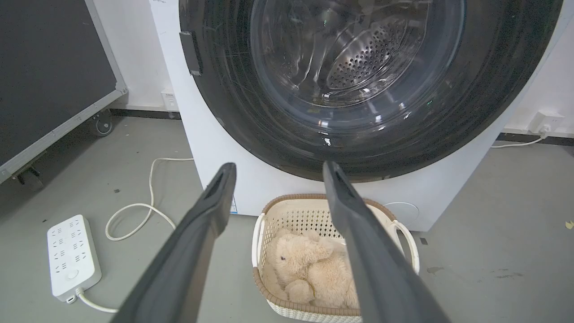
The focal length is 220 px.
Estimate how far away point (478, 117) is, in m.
0.319
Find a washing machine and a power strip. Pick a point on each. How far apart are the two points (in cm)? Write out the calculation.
Washing machine: at (375, 85), depth ≈ 39.2 cm
Power strip: at (74, 265), depth ≈ 51.4 cm
Offset in the image plane ≈ 78.9 cm
Depth offset = 51.4 − 39.2 = 12.2 cm
Total distance = √(offset in the image plane² + depth offset²) = √(78.9² + 12.2²) = 79.8 cm
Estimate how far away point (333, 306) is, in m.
0.408
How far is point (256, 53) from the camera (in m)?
0.358
